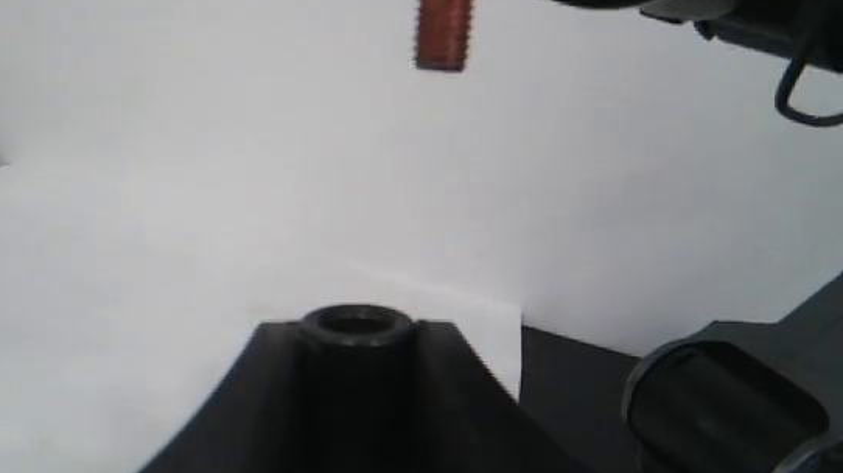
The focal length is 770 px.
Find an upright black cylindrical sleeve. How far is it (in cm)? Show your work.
Position in the image: (352, 455)
Edge pixels: (304, 430), (414, 430)
Size in pixels = 414 - 304 = 110 px
True size ~ 1.5 cm
Distance = focal length * true size / size in pixels = 770 * 1.5 / 110 = 10.5 cm
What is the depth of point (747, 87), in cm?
63.9
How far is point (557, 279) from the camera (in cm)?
72.7
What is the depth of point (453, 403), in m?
0.090
